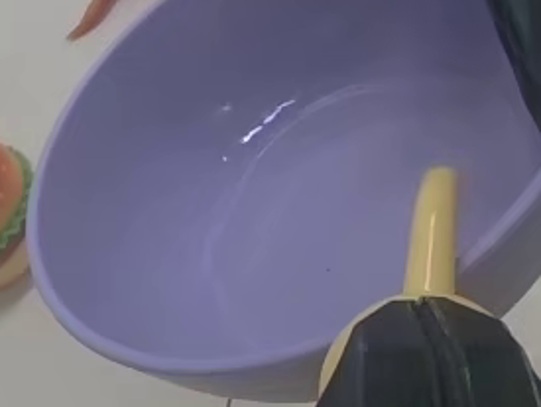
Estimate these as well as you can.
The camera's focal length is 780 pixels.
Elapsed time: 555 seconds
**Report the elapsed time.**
The elapsed time is 555 seconds.

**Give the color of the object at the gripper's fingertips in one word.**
Yellow

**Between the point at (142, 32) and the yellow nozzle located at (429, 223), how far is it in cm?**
roughly 11.4 cm

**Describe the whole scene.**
A large purple bowl fills most of the view, resting on a pale surface. A black gripper at the bottom has a yellow object with a narrow spout-like tip pointing into the bowl. Part of what looks like a toy burger is at the left edge, and a pointed orange-brown item is at the top left.

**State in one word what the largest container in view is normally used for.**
Serving

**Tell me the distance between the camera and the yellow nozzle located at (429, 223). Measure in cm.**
roughly 11.3 cm

